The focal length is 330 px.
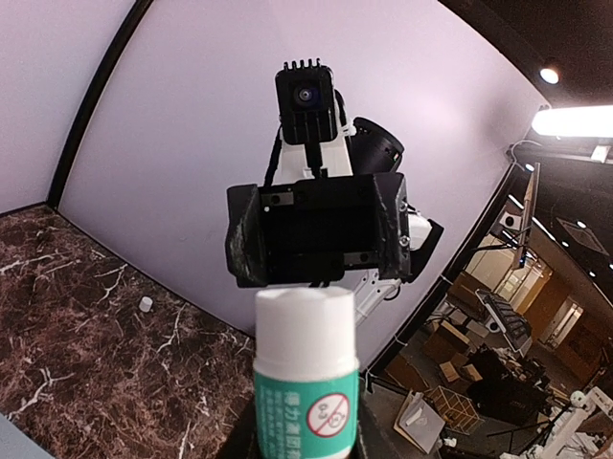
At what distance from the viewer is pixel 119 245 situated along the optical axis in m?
0.781

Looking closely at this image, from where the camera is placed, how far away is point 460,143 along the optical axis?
0.692 m

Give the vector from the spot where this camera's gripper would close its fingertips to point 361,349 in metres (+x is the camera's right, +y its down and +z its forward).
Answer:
(0.166, 0.263, 0.737)

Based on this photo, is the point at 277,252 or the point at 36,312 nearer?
the point at 277,252

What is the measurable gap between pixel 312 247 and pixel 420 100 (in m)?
0.603

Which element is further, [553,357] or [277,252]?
[553,357]

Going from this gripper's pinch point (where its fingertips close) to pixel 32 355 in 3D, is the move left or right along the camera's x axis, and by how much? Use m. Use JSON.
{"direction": "left", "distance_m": 0.399}

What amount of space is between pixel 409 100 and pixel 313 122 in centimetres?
57.2

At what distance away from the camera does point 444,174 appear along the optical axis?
0.711m

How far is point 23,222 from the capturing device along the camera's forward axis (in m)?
0.573

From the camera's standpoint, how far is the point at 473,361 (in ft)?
10.352

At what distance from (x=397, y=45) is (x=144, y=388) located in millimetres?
847

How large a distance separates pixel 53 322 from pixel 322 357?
573mm

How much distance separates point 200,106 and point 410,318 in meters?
0.732

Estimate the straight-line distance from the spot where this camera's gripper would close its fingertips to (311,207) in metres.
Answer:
0.142

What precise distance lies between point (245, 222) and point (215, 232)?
2.033ft

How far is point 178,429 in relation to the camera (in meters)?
0.415

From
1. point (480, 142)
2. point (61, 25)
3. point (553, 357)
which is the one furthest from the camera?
point (553, 357)

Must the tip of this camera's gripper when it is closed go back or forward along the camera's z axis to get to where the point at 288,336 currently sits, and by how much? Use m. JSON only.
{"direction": "back", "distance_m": 0.031}

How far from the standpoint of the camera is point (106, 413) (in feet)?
1.191

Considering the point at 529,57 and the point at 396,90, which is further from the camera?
the point at 529,57

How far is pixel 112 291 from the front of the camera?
1.983 ft

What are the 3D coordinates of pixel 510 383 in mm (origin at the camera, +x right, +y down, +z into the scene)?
(2196, 1584, 2655)

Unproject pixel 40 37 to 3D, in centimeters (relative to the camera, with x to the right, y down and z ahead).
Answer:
(-50.3, -37.7, 42.4)

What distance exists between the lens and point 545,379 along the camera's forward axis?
281.3 cm

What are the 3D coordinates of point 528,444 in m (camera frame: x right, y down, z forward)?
(2.248, 2.090, 2.189)

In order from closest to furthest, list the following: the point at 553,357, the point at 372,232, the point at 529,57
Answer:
the point at 372,232 < the point at 529,57 < the point at 553,357
